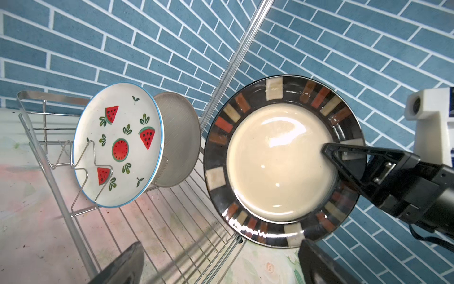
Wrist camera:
Would you need to subtract from the watermelon-print plate @ column 120, row 121's x-coordinate to reach the centre's x?
A. yes B. no
Answer: B. no
Suppose the lens faces north horizontally: is the watermelon-print plate @ column 120, row 121 more to the west or east of the image centre?
A. east B. west
Answer: B. west
To turn away from the dark glossy plate @ column 305, row 93, should the wrist camera pan left or right?
A. right B. left
Answer: B. left
